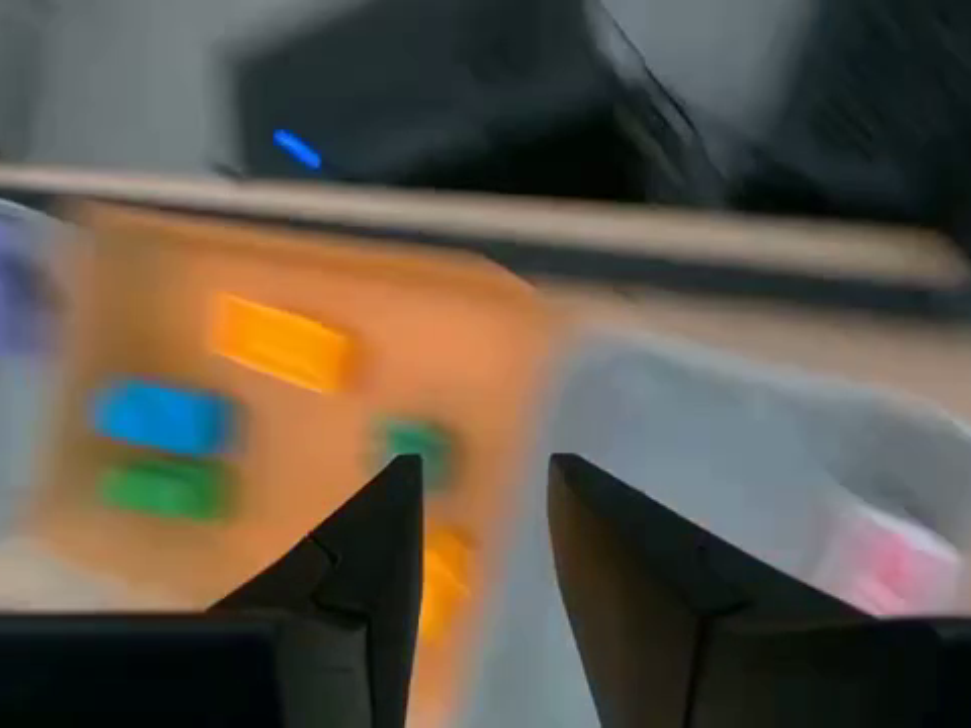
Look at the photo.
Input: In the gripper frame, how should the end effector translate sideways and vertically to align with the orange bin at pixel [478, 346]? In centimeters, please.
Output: Right: 1.7 centimeters, then down: 4.7 centimeters
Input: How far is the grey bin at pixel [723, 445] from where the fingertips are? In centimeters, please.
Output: 20.5 centimeters
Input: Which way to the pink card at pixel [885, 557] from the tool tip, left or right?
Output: Right
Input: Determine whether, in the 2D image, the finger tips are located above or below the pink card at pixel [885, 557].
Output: Above
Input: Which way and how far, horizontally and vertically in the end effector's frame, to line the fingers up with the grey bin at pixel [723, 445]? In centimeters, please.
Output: Right: 11.7 centimeters, then down: 7.3 centimeters
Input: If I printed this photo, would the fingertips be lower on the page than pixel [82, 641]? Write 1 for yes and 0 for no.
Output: 0
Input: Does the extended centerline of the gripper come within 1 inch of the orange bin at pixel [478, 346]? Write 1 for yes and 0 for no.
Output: 0
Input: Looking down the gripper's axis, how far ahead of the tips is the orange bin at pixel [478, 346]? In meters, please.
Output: 0.206 meters
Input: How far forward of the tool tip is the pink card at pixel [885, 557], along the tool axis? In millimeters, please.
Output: 115 millimeters
